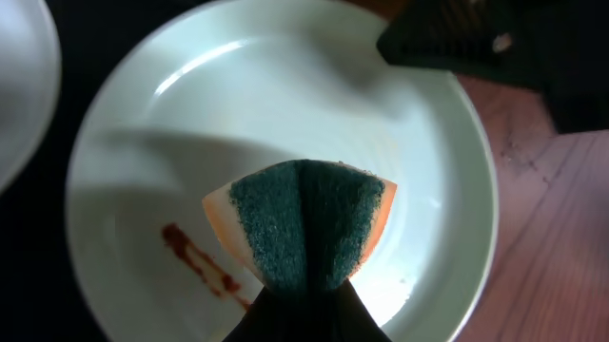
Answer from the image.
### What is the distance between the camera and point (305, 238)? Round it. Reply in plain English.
Point (305, 238) is at a depth of 0.08 meters.

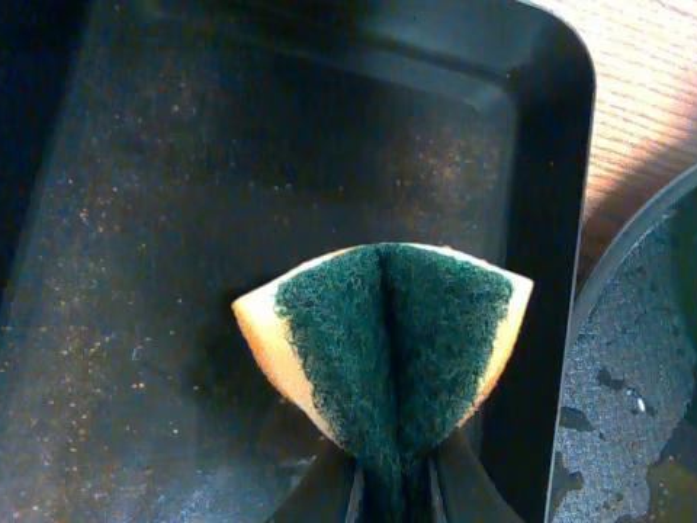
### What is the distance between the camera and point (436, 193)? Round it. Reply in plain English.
Point (436, 193) is at a depth of 0.19 meters.

